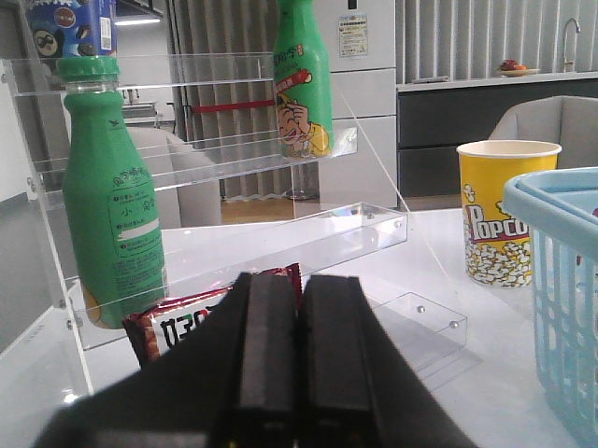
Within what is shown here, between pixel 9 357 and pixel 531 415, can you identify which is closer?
pixel 531 415

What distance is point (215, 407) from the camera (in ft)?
0.215

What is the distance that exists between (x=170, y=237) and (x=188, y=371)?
2.850 feet

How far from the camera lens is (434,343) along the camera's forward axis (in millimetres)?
488

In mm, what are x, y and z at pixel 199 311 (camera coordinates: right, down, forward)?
(-74, 79, 337)

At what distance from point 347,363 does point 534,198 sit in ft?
0.959

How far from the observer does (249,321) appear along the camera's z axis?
0.302 feet

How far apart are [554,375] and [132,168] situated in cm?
36.7

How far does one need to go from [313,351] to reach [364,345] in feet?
0.033

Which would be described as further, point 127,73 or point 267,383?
point 127,73

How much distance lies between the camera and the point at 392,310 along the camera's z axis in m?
0.568

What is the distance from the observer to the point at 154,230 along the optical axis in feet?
1.194

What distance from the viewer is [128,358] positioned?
504mm

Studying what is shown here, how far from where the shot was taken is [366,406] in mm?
70

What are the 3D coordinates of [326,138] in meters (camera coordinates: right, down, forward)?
(0.030, -0.074, 0.521)

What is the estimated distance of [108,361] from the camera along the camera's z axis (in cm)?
50.2

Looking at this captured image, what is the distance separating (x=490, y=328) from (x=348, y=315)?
0.477 meters

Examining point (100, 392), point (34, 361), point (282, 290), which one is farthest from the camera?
point (34, 361)

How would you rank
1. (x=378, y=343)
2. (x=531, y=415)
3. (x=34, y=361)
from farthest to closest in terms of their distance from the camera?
1. (x=34, y=361)
2. (x=531, y=415)
3. (x=378, y=343)

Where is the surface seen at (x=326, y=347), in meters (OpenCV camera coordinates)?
(0.005, 0.026, 0.084)

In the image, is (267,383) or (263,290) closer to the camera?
(267,383)

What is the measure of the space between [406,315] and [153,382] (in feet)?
1.690

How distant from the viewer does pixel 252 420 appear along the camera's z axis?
0.234 ft
